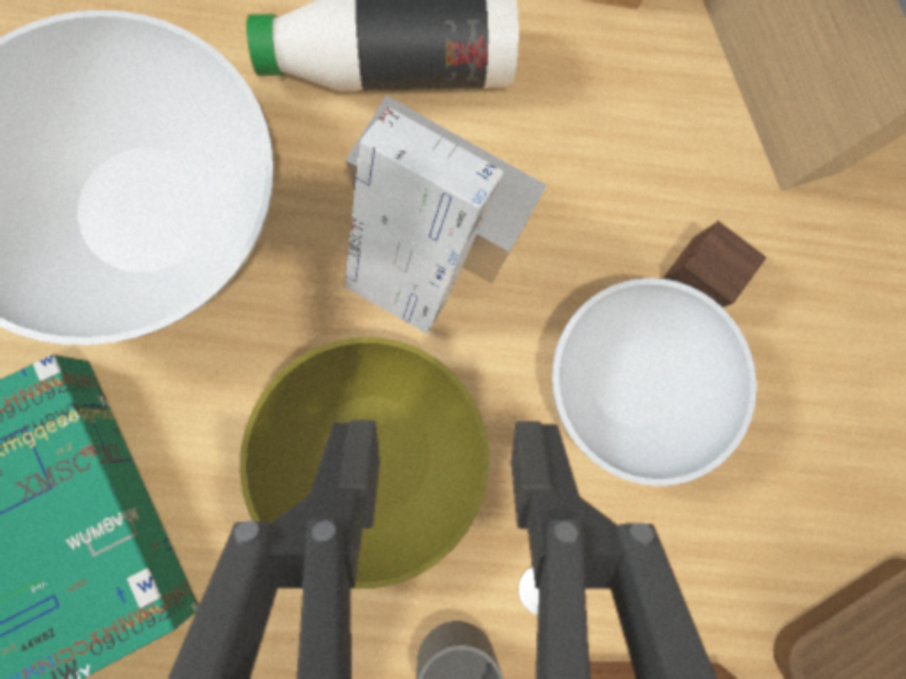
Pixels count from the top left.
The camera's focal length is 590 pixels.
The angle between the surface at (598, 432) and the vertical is 51°.
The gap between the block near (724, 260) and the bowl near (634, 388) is 7mm.
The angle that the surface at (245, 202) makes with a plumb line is 44°.
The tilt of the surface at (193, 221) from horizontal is 0°.
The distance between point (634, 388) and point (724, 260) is 80mm.
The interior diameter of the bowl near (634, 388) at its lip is 96mm.
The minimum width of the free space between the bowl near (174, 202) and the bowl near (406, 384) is 45mm.
